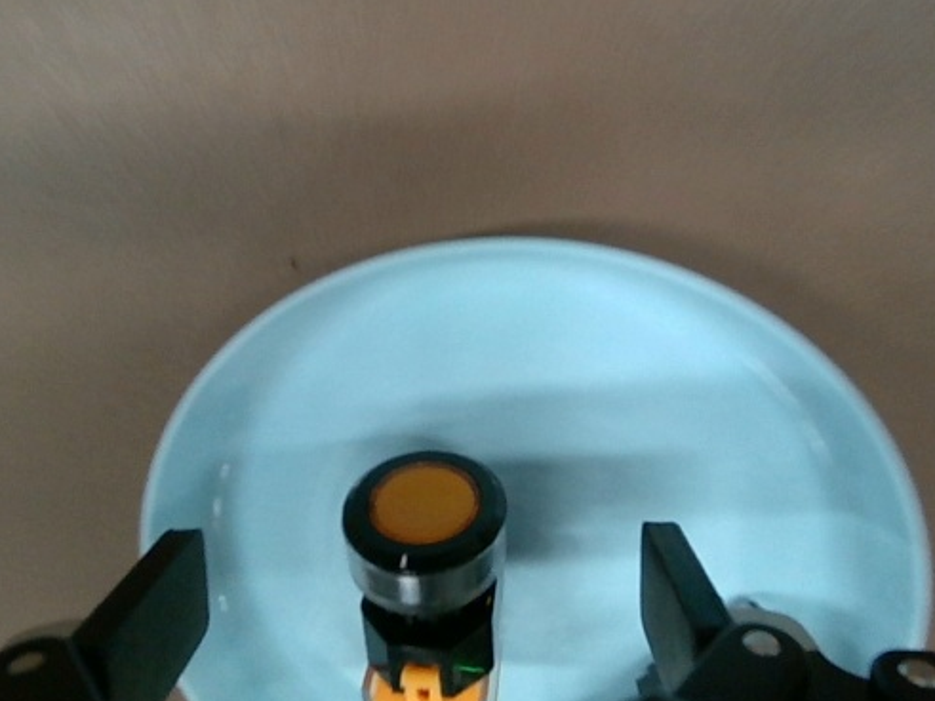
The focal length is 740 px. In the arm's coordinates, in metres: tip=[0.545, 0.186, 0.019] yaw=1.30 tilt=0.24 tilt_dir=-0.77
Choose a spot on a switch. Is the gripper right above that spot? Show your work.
Switch: at (423, 530)
Going straight down, the gripper lands at: (428, 542)
Error right in the picture ≈ 0.001 m
Error up in the picture ≈ 0.014 m
Picture right, in the arm's axes = (cos(yaw), sin(yaw)) = (cos(1.30), sin(1.30)) = (0.267, 0.964)
Picture up, in the arm's axes = (-sin(yaw), cos(yaw)) = (-0.964, 0.267)
Move = error right × picture right + error up × picture up = 0.001 × (0.267, 0.964) + 0.014 × (-0.964, 0.267) = (-0.013, 0.005) m
New position = tip + move = (0.545, 0.186) + (-0.013, 0.005) = (0.532, 0.191) m
Distance to move = √((-0.013)² + 0.005²) = 0.014 m
Lined up (within 0.02 m)? 0.014 < 0.02, so yes
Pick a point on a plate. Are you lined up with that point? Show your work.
Plate: at (659, 370)
Going straight down, the gripper lands at: (428, 542)
Error right in the picture ≈ 0.051 m
Error up in the picture ≈ 0.032 m
Picture right, in the arm's axes = (cos(yaw), sin(yaw)) = (cos(1.30), sin(1.30)) = (0.267, 0.964)
Picture up, in the arm's axes = (-sin(yaw), cos(yaw)) = (-0.964, 0.267)
Move = error right × picture right + error up × picture up = 0.051 × (0.267, 0.964) + 0.032 × (-0.964, 0.267) = (-0.017, 0.058) m
New position = tip + move = (0.545, 0.186) + (-0.017, 0.058) = (0.528, 0.244) m
Distance to move = √((-0.017)² + 0.058²) = 0.060 m
Lined up (within 0.02 m)? 0.060 ≥ 0.02, so no
